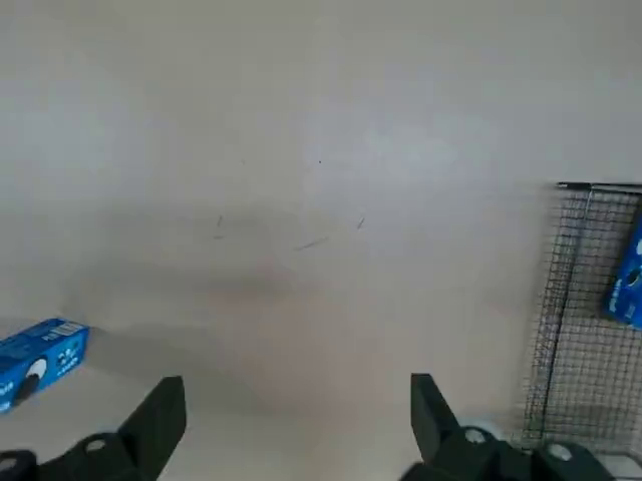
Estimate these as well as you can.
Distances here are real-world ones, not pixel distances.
The estimated distance from the spot at (x=157, y=85) to the spot at (x=157, y=311) is 308 millimetres.
As the crow flies, the spot at (x=606, y=54) to the spot at (x=332, y=65) is 353 millimetres.
The spot at (x=157, y=85) lies at roughly 505 millimetres from the camera.
Seen from the camera, the spot at (x=284, y=401) lies at a depth of 573 millimetres.
The camera is separated from the spot at (x=264, y=239) by 536 millimetres.
From the lens, the spot at (x=157, y=311) is about 553 millimetres away.
Straight-line distance, the spot at (x=356, y=176) to the spot at (x=264, y=239): 152 millimetres.
